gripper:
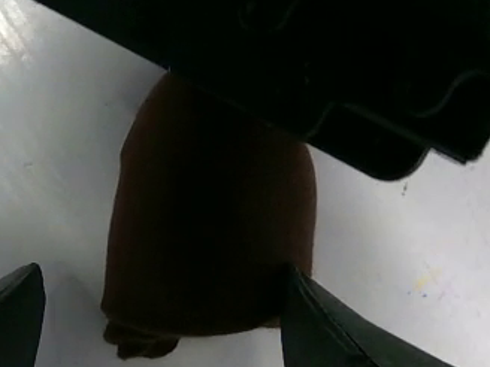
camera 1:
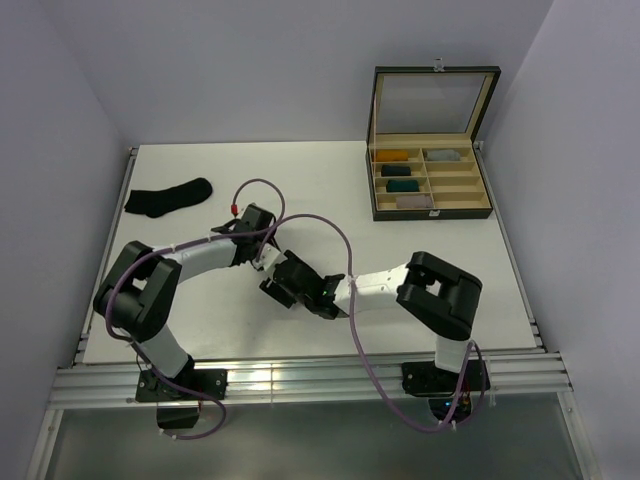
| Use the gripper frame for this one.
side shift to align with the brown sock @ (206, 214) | right: 0.5 inches |
